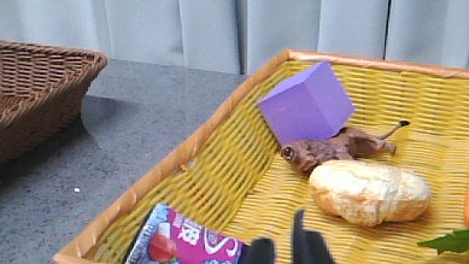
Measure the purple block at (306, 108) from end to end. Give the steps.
True span ≈ 7.9 cm
Opposite edges: (272, 128), (342, 88)
Span in pixels = √((342 − 272)² + (128 − 88)²) = 81 px
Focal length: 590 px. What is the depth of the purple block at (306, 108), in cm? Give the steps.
Distance = focal length × true span / span in pixels = 590 × 7.9 / 81 = 57.5 cm
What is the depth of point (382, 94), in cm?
63.2
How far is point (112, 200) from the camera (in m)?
0.523
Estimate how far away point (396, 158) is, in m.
0.584
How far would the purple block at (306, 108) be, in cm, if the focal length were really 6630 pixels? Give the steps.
Distance = focal length × true span / span in pixels = 6630 × 7.9 / 81 = 646.6 cm
